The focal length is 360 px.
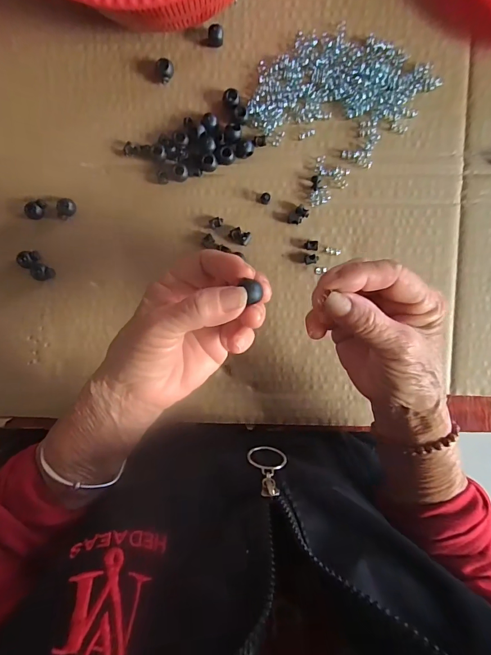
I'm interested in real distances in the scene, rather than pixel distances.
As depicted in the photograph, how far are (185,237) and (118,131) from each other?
11.1 centimetres

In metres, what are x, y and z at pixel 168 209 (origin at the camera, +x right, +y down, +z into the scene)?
(-0.071, -0.109, 0.328)

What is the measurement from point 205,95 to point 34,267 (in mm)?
218

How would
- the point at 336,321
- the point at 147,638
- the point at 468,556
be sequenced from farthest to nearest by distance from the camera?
the point at 468,556
the point at 336,321
the point at 147,638

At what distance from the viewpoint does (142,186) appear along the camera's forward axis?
12.86 inches

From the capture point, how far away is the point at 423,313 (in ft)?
0.735

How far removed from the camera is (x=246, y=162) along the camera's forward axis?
0.318m

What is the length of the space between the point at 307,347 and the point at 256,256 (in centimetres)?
9.6

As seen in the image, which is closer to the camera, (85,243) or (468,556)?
(468,556)

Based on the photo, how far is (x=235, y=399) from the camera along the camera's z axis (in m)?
0.339

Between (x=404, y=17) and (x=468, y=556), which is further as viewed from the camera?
(x=404, y=17)

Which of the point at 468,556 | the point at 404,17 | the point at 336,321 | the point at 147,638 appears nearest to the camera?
the point at 147,638

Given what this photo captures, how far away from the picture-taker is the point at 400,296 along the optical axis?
21.9 centimetres

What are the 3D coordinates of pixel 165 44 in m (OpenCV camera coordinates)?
(-0.070, -0.248, 0.310)

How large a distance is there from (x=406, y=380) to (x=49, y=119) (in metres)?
0.371

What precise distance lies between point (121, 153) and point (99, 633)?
335mm

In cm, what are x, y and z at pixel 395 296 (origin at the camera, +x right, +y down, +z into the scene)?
(9.3, -1.9, 21.9)

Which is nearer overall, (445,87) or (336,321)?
(336,321)

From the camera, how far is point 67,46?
0.315 m

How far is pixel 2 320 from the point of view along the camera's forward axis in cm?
34.1

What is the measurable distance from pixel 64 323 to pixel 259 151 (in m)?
0.242

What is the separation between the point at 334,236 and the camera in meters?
0.322

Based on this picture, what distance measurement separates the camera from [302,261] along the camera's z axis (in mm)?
322
